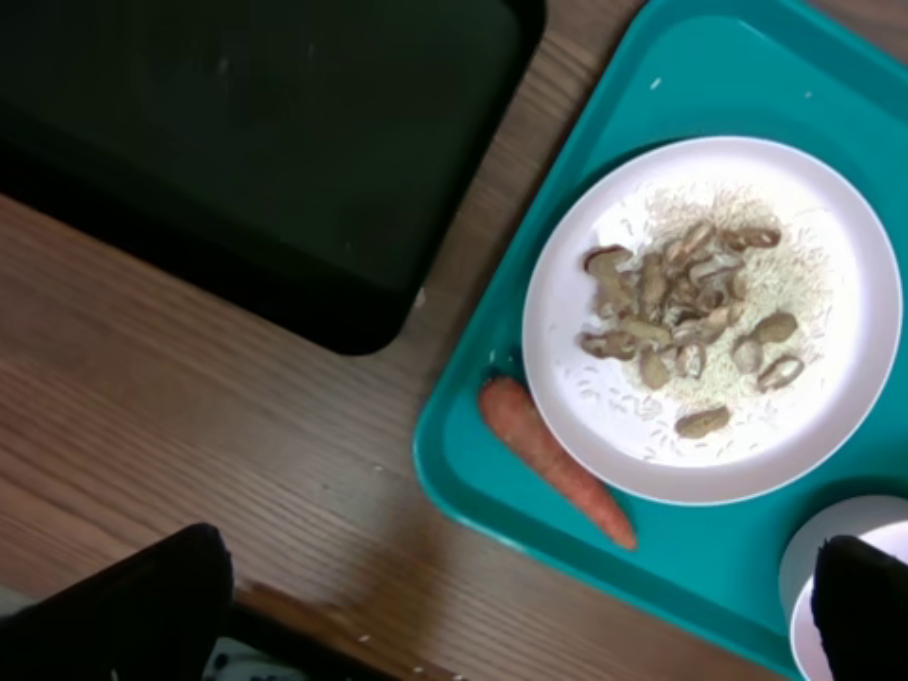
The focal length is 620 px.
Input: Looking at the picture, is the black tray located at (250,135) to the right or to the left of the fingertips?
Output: Left
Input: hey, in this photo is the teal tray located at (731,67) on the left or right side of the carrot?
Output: Right
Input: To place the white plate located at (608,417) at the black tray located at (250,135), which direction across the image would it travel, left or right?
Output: Left
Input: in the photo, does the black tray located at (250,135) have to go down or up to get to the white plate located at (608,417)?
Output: Down
